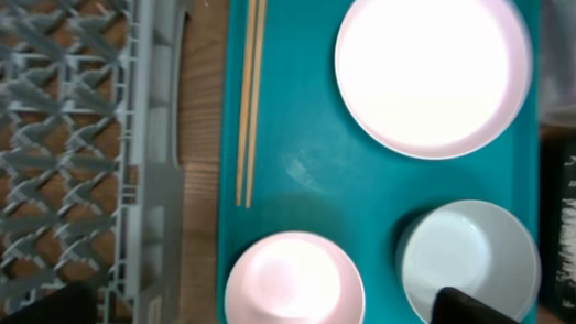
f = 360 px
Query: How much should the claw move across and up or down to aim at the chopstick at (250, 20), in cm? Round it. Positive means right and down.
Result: (-2, -5)
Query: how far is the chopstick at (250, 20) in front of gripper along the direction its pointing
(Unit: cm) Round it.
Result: 32
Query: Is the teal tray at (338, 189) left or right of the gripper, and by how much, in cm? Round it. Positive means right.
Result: +7
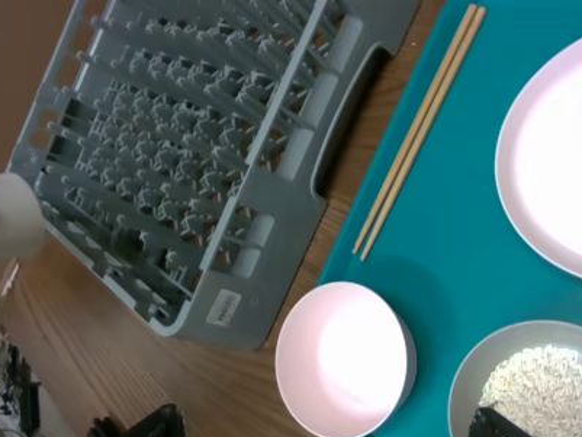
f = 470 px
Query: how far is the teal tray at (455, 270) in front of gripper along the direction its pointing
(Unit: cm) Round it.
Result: 27
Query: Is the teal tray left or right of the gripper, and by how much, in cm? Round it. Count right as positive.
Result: +10
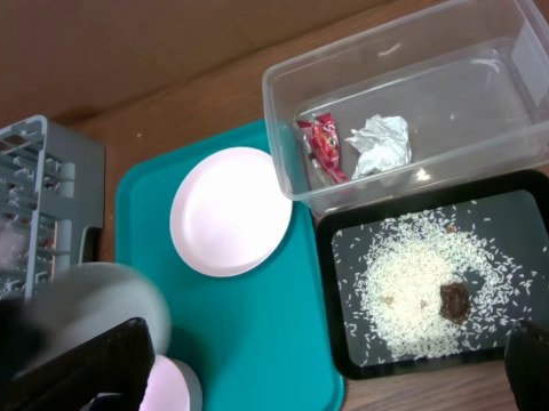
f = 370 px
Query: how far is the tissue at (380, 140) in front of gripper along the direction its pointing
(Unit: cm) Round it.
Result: 37
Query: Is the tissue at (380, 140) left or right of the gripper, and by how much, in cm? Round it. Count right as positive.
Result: +6
